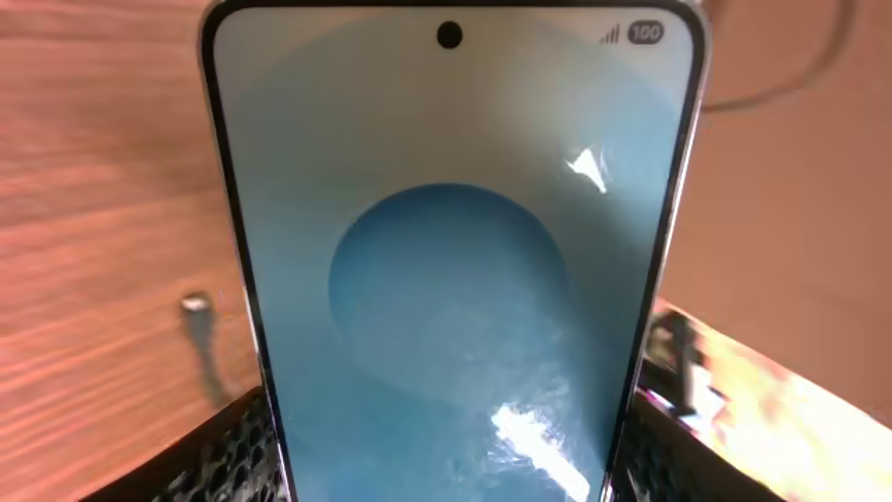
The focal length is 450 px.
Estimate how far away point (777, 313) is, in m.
0.690
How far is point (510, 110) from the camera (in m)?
0.066
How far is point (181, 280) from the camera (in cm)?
22.4
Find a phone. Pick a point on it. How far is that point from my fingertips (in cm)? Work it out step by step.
Where the fingertips would meet: at (442, 412), depth ≈ 9.5 cm
Phone: at (453, 133), depth ≈ 6.7 cm
Forward = object depth − fingertip depth = 6.7 − 9.5 = -2.8 cm
Right of the fingertips ≈ 0.2 cm
Down from the fingertips ≈ -5.1 cm
Straight-line distance = √(forward² + right² + down²) = √((-2.8)² + 0.2² + (-5.1)²) = 5.8 cm
